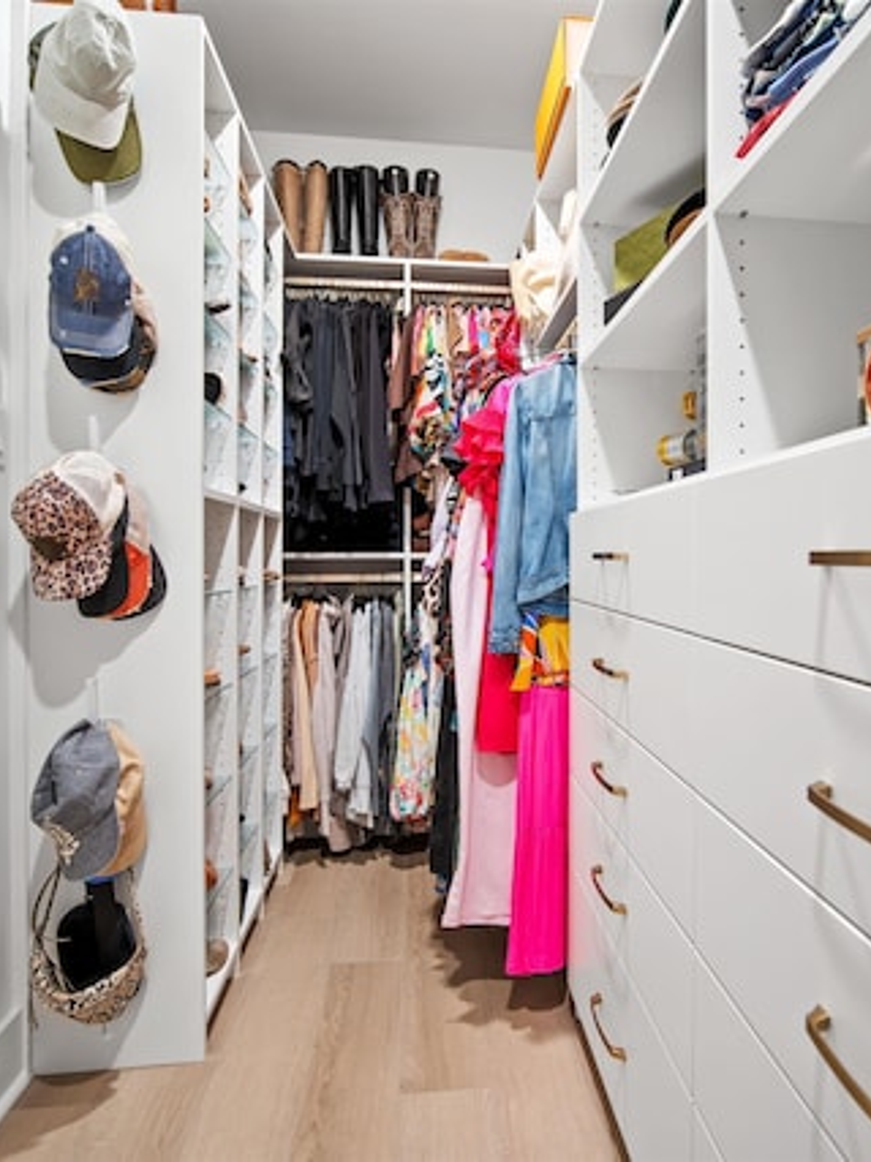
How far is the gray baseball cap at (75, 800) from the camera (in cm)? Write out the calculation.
Endpoints: (82, 720), (79, 881)
True span ≈ 28.5 cm
Apparent span = sqrt((82 - 79)^2 + (881 - 720)^2) = 161 px
Focal length ≈ 670 px
Depth = focal length * true span / apparent span = 670 * 28.5 / 161 = 118.6 cm
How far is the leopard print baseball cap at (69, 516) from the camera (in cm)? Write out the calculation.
Endpoints: (71, 451), (71, 601)
True span ≈ 25.4 cm
Apparent span = 601 - 451 = 150 px
Depth = focal length * true span / apparent span = 670 * 25.4 / 150 = 113.5 cm
